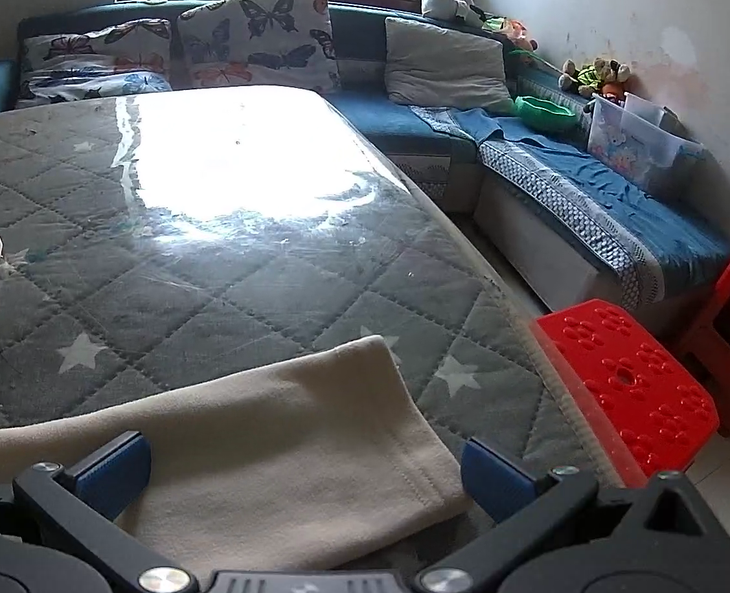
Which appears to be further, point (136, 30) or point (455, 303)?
point (136, 30)

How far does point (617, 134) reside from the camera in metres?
1.579

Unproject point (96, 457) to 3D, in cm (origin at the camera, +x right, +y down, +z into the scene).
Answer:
(-6.2, 3.7, 9.5)

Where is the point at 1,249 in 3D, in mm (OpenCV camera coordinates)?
(-205, -31, 217)

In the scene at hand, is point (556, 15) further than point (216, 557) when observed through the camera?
Yes

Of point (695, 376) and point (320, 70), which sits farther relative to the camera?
point (320, 70)

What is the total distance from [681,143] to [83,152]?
1.760m

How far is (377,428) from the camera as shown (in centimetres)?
16.8

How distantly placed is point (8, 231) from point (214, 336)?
0.172m

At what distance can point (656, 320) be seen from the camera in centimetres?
123.7

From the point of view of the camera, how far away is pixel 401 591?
0.178 feet

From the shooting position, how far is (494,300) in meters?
0.256

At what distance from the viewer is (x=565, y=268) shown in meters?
1.325

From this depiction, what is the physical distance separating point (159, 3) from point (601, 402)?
201.4cm

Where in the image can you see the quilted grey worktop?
[189, 265]

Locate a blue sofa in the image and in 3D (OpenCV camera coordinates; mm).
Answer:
[435,122], at (270, -637, 1681)

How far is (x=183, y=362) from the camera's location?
0.603ft

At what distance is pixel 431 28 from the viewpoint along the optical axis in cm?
190.0

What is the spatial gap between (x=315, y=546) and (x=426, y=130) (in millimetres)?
1623
